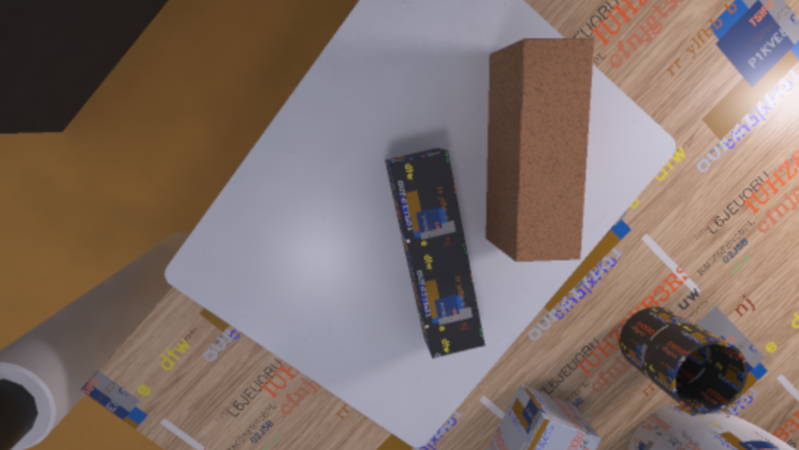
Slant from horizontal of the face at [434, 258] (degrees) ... 0
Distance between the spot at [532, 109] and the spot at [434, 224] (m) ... 0.120
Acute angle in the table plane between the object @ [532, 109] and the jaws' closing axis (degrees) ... 89
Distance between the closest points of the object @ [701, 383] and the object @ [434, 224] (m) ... 0.152
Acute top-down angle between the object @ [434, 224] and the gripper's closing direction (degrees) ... 77
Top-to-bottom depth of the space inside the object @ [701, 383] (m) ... 0.092
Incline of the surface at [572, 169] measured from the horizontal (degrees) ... 0
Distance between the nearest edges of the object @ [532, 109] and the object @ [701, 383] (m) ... 0.129
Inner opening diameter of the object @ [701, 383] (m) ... 0.061
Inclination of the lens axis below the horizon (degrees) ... 78
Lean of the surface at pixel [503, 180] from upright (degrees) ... 0
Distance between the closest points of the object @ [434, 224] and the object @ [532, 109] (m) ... 0.028
